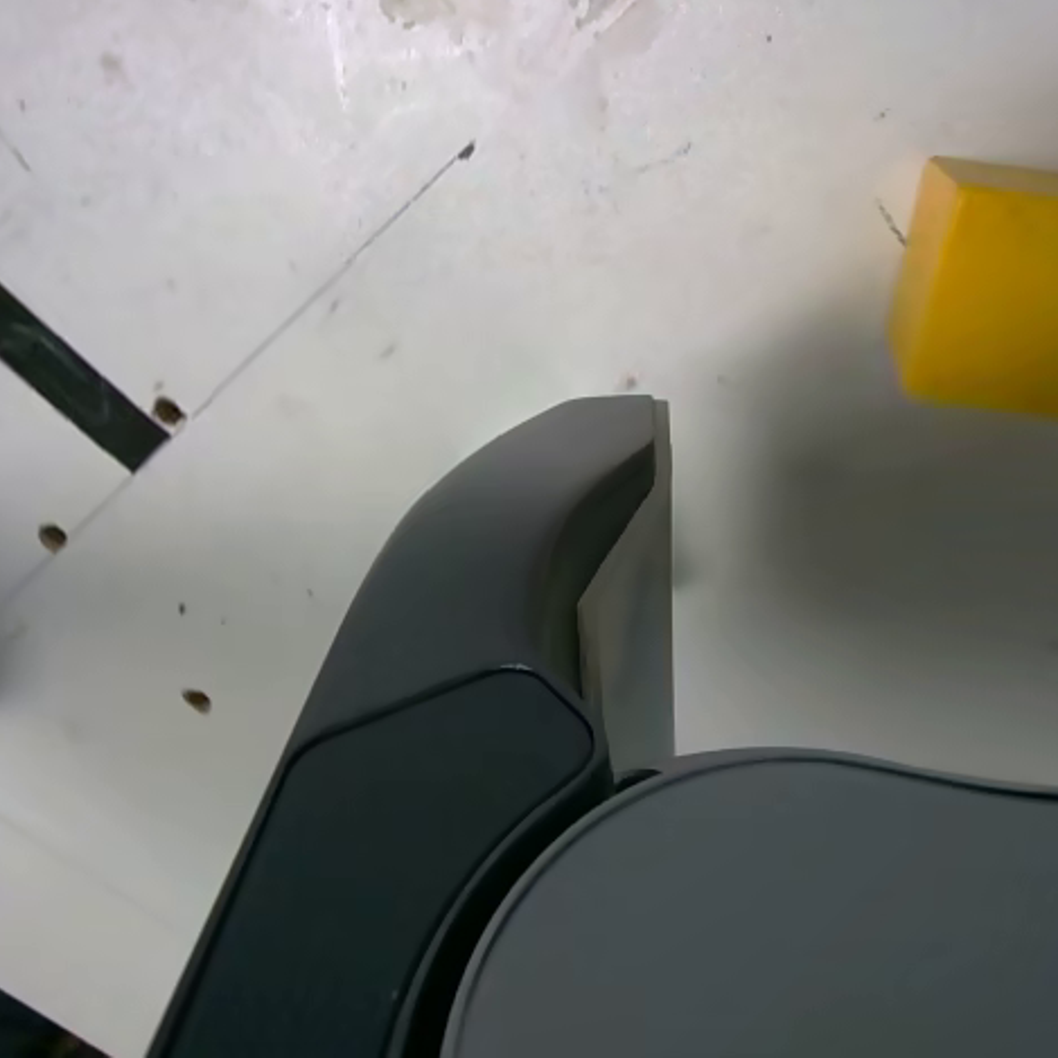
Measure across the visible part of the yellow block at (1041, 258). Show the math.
Real size ≈ 4.6 cm
Edges: (1016, 409), (1056, 173)
Size in the image = √((1056 - 1016)² + (409 - 173)²) = 239 px
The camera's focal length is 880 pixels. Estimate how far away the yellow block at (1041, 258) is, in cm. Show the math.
Depth = focal length · real size / size in the image = 880 · 4.6 / 239 = 16.9 cm
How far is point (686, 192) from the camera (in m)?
0.194
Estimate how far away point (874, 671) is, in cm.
24.9
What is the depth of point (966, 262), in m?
0.166
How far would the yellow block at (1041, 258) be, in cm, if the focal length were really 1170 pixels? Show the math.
Depth = focal length · real size / size in the image = 1170 · 4.6 / 239 = 22.5 cm
